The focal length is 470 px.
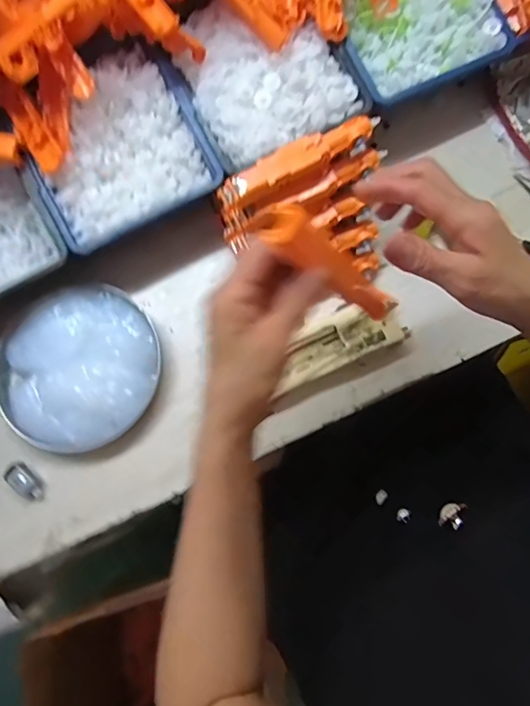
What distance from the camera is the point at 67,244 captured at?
1.321 ft

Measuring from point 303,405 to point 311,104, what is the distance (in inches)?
10.31

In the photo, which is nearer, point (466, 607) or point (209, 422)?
point (209, 422)

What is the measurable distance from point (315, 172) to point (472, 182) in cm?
18.3

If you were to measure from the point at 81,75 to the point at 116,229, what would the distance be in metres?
0.12

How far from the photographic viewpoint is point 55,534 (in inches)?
15.71

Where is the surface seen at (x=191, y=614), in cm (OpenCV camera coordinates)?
(-4.5, 16.2, 29.0)

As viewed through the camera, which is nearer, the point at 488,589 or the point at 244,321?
the point at 244,321

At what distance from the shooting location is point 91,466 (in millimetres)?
416

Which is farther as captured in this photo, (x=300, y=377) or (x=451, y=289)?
(x=300, y=377)

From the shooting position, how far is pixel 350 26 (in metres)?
0.42

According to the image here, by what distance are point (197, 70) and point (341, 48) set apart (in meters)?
0.13

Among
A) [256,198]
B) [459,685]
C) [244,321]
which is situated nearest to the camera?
[244,321]

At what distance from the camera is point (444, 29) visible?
0.42 metres

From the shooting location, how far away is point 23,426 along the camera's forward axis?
1.358ft

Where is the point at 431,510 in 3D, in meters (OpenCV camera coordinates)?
(0.209, 0.198, 0.574)

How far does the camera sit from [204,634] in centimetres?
28.8

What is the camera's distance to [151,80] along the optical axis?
0.41 metres

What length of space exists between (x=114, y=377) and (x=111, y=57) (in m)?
0.28

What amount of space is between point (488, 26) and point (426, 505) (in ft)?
1.68

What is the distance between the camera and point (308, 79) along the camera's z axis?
41.2 cm

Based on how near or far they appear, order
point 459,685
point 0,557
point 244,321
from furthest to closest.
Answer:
point 459,685, point 0,557, point 244,321

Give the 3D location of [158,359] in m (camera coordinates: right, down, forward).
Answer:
(-0.093, 0.006, 0.416)
